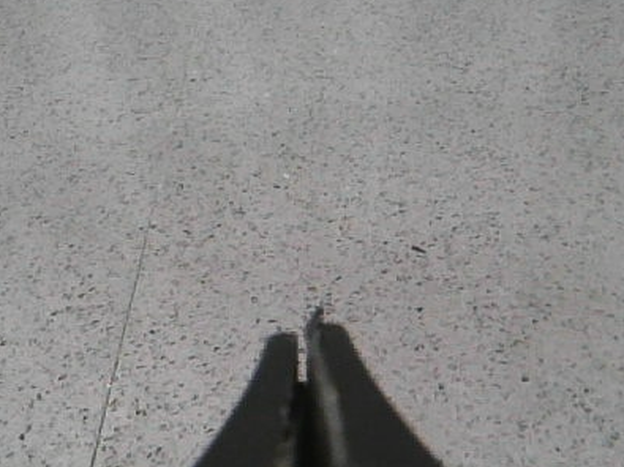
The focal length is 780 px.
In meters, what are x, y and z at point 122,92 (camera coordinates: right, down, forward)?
(-0.112, -0.084, 0.454)

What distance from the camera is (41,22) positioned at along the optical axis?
0.525m

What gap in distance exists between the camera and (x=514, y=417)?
283 millimetres

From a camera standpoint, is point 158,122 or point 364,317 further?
point 158,122

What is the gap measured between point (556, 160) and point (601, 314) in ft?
0.316

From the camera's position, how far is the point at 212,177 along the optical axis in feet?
1.283

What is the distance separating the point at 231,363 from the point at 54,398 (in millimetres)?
68

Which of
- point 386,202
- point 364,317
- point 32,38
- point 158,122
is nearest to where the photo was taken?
point 364,317

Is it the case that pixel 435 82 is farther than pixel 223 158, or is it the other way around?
pixel 435 82

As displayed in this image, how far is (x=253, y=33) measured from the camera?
49.3cm

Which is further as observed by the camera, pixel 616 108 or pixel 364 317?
pixel 616 108

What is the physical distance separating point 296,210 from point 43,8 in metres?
0.293

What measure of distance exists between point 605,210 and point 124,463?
0.229m

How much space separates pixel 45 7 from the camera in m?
0.543

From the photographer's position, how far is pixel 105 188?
391 millimetres

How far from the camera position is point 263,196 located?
0.377 m

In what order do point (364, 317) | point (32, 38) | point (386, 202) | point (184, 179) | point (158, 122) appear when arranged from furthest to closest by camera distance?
point (32, 38) > point (158, 122) > point (184, 179) > point (386, 202) > point (364, 317)

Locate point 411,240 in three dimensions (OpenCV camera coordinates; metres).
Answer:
(0.044, 0.003, 0.349)

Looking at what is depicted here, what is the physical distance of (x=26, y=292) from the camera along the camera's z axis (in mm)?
342

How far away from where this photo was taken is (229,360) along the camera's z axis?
30.8 cm

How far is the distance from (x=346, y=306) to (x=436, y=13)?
0.252 metres

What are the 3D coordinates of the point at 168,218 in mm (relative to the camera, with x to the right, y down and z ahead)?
(-69, -7, 371)
